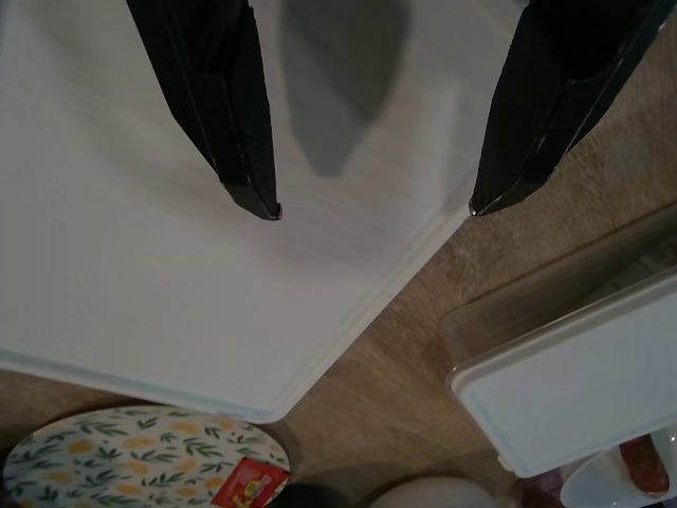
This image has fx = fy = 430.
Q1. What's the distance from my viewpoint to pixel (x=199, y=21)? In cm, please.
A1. 6.2 centimetres

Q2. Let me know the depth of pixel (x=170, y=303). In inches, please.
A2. 7.8 inches

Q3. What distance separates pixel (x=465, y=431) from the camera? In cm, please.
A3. 32.5 centimetres

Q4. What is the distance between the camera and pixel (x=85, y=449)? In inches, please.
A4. 9.9 inches

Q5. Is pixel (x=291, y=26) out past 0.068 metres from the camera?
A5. yep

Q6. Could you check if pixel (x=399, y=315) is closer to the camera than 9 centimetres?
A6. nope

